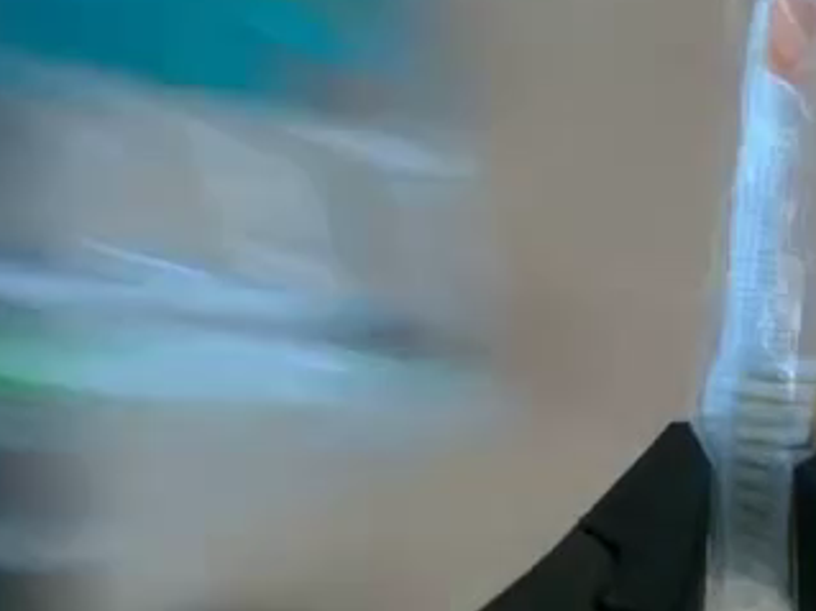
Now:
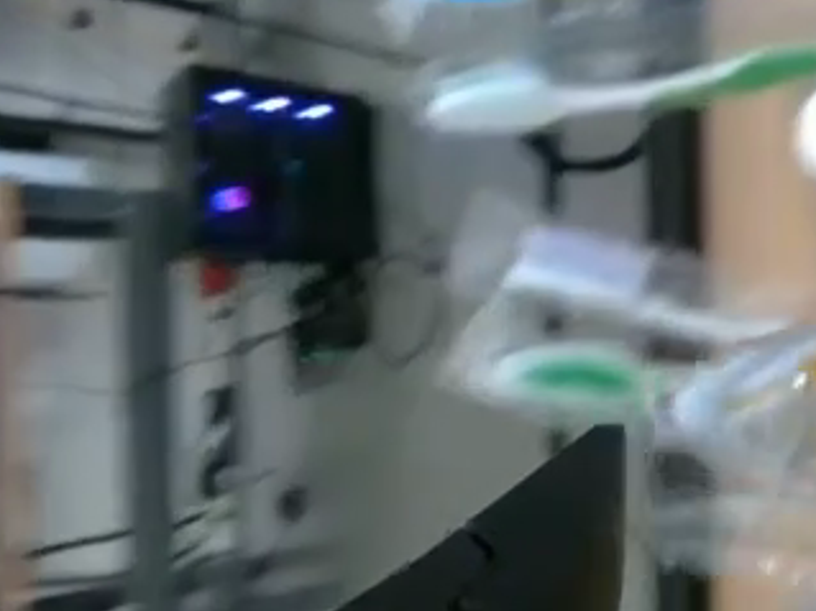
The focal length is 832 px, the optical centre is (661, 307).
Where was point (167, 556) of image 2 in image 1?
out of view
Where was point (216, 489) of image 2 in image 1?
out of view
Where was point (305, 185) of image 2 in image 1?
out of view
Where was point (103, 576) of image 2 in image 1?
out of view
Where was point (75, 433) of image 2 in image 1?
out of view
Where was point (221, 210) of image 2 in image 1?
out of view
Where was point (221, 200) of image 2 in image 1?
out of view
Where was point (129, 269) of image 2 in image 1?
out of view
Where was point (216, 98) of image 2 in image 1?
out of view
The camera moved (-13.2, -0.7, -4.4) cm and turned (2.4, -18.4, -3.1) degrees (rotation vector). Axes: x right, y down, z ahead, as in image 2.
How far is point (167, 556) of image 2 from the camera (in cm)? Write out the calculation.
Same point in image 1: out of view, so can't triangulate
Estimated depth ≈ 220.1 cm
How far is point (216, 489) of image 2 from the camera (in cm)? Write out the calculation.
Same point in image 1: out of view, so can't triangulate
Estimated depth ≈ 254.0 cm
